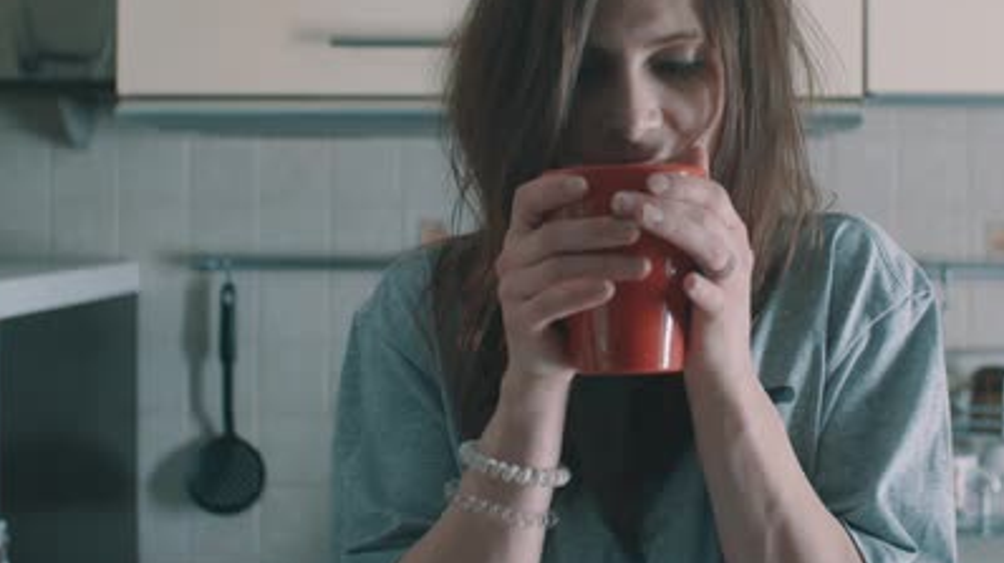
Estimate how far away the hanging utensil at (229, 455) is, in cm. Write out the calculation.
Endpoints: (234, 283), (197, 507)
Physical span ≈ 31.4 cm
Span in pixels = sqrt((234 - 197)^2 + (507 - 283)^2) = 227 px
Focal length ≈ 1190 px
Distance = focal length * physical span / span in pixels = 1190 * 31.4 / 227 = 164.6 cm
